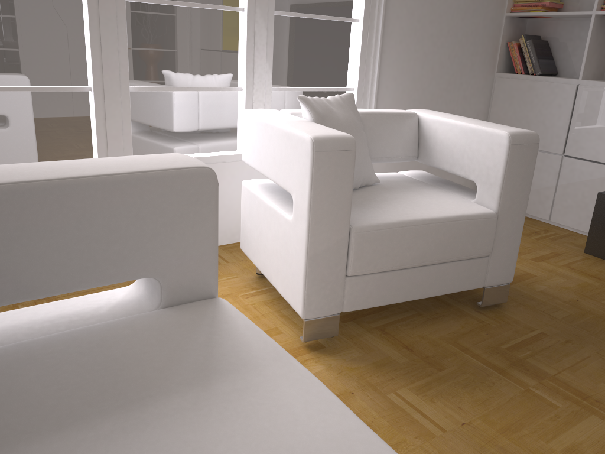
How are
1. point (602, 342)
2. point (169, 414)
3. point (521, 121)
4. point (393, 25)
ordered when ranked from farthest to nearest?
point (521, 121) → point (393, 25) → point (602, 342) → point (169, 414)

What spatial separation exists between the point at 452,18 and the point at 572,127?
3.63 ft

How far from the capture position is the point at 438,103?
376 cm

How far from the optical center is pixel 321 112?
7.34 feet

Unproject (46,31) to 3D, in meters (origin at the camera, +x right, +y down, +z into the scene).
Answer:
(-1.12, -0.81, 2.30)

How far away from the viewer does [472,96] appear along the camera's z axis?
395 centimetres

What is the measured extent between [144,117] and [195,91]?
31cm

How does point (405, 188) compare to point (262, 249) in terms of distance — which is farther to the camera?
point (405, 188)

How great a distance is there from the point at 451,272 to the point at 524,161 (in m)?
0.57

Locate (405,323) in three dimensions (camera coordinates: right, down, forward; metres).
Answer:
(0.45, 0.47, 2.30)

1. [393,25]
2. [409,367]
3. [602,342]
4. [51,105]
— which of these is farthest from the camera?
[393,25]

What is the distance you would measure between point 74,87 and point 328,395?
2.05 metres

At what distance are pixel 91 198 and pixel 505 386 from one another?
5.13 ft

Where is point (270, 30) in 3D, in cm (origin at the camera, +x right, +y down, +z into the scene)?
(-18, -101, 286)

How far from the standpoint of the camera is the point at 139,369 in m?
1.01

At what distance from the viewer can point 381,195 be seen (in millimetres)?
2375

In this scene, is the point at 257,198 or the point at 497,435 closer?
the point at 497,435

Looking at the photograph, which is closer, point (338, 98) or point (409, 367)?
point (409, 367)

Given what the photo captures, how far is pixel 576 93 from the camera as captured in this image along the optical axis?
139 inches

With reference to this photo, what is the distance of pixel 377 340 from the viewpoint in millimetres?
2151

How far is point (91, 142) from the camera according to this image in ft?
8.33

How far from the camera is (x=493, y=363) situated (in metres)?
2.04

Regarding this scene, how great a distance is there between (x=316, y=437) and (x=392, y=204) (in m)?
1.51
